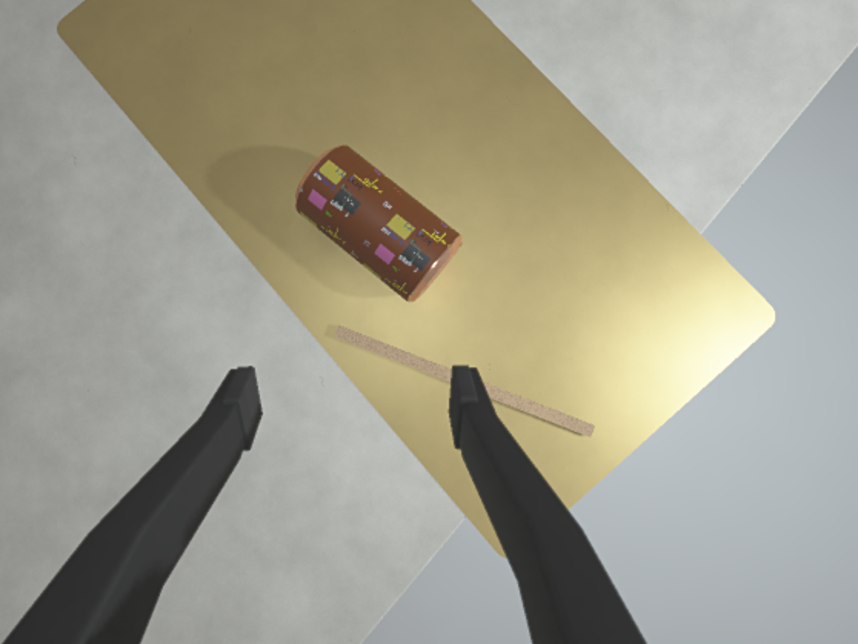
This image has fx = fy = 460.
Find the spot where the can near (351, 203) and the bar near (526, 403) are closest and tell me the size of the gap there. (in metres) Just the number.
0.041

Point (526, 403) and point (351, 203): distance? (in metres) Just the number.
0.210

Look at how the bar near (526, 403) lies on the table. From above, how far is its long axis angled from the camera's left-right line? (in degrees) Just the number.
21

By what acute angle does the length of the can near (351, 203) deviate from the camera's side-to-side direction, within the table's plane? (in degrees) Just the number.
39

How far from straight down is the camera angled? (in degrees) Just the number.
4

